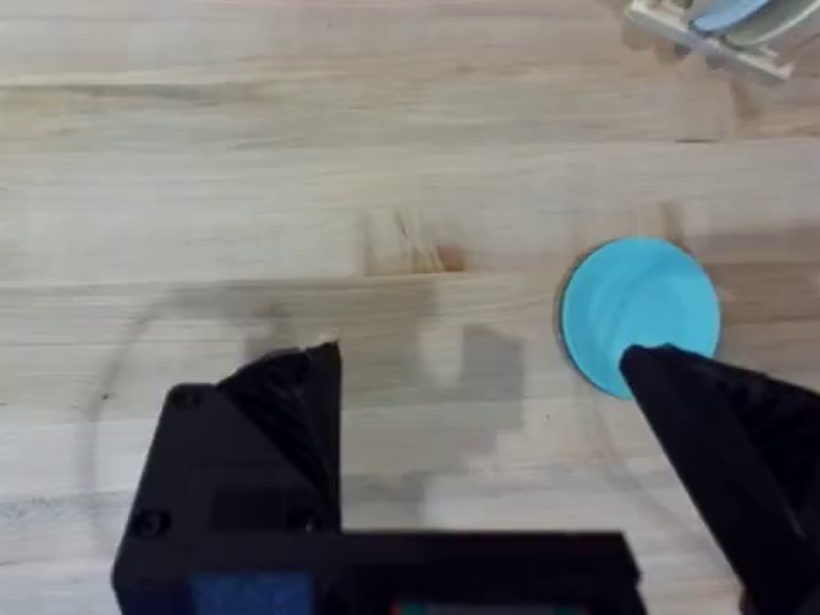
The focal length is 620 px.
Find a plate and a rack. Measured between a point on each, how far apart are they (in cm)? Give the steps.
Plate: pixel (639, 316), depth ≈ 44.3 cm
Rack: pixel (725, 31), depth ≈ 42.6 cm
Gap in the image plane ≈ 20.2 cm
Depth gap = 44.3 - 42.6 = 1.7 cm
Distance = √(gap in the image plane² + depth gap²) = √(20.2² + 1.7²) = 20.3 cm
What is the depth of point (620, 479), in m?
0.44
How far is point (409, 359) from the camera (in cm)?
43.4
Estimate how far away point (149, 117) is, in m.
0.43
